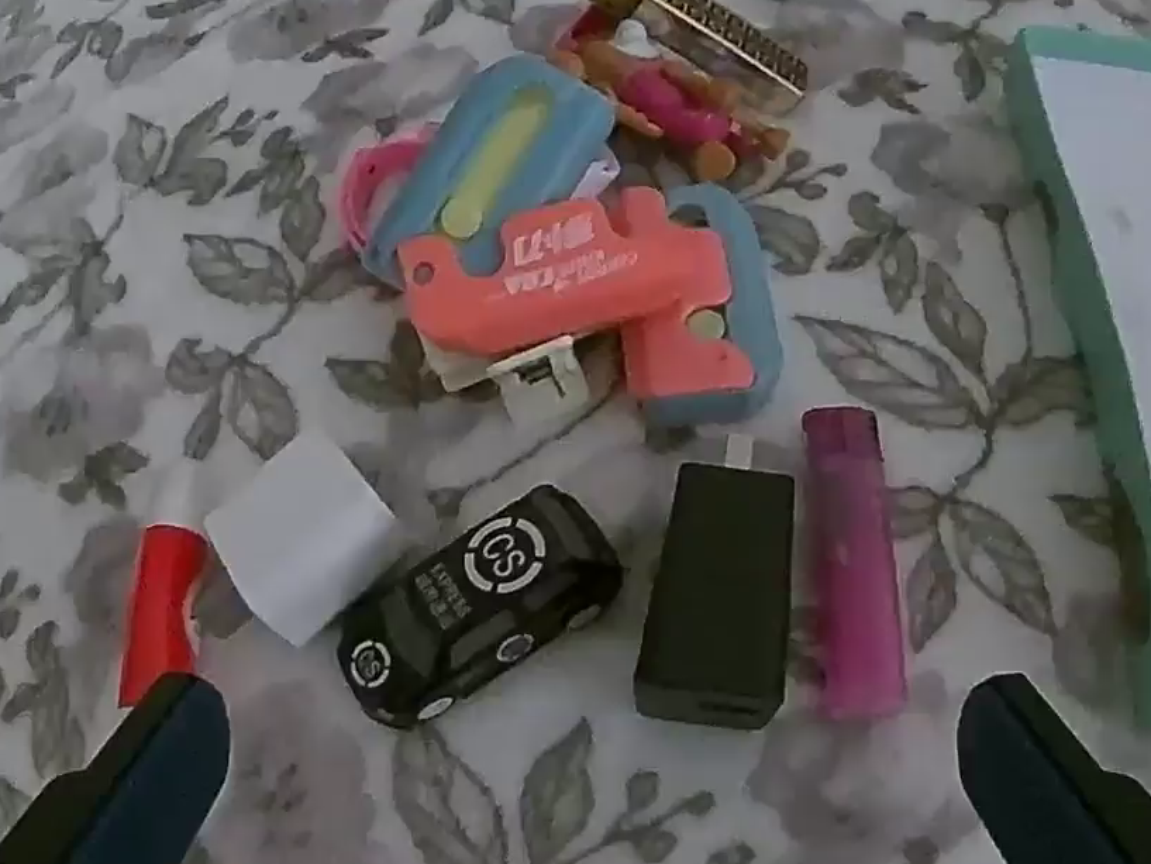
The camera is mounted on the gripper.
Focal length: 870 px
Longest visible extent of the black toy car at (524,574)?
approx. 7.2 cm
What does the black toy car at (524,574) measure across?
approx. 3.2 cm
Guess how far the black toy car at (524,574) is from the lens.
approx. 19.2 cm
